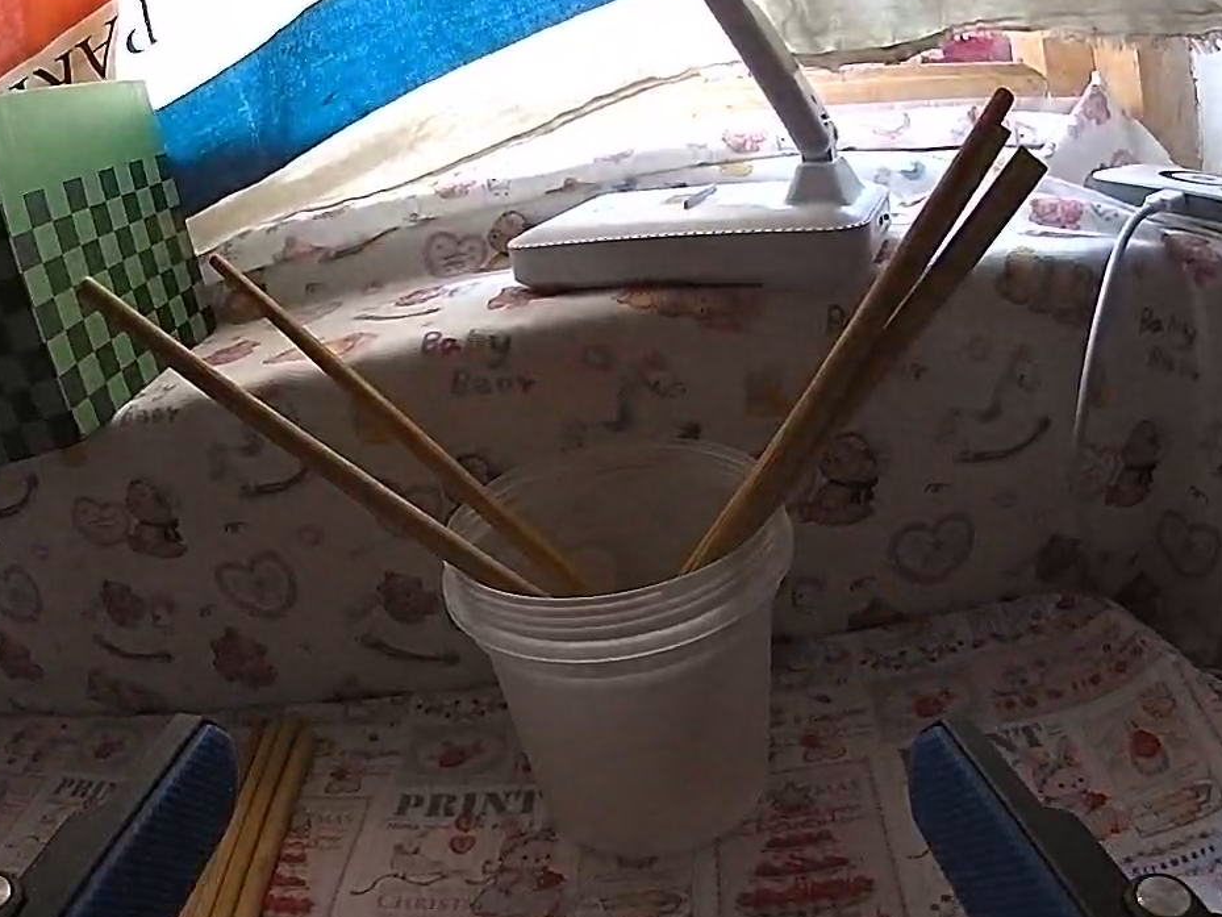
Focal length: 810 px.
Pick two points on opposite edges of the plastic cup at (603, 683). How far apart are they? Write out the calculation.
Actual size ≈ 13.1 cm
Opposite edges: (586, 844), (631, 443)
Size in pixels = √((631 - 586)² + (844 - 443)²) = 404 px
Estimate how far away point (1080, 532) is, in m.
0.282
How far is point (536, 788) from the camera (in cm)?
27.0
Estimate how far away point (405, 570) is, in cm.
29.9
